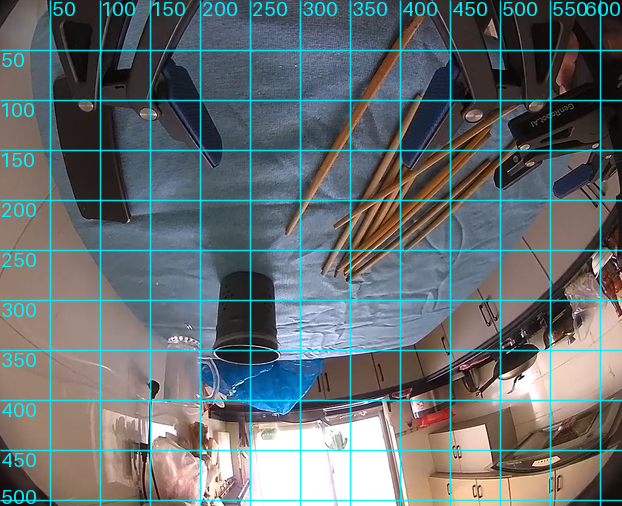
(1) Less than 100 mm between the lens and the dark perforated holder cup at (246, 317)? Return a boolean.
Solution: false
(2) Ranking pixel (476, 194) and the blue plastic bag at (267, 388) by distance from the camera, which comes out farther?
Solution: blue plastic bag at (267, 388)
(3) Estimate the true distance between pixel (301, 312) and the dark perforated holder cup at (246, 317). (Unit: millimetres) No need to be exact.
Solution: 155
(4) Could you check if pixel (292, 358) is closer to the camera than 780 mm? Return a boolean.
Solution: true
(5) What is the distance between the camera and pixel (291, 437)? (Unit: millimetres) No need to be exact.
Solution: 1609
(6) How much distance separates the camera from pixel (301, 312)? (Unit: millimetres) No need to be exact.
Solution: 408
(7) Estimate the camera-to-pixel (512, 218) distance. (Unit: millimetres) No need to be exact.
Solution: 291
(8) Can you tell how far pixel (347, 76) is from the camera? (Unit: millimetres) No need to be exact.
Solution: 145
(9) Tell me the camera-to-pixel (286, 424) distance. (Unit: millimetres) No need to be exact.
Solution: 1672
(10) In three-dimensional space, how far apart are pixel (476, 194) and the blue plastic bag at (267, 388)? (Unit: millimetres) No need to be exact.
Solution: 849
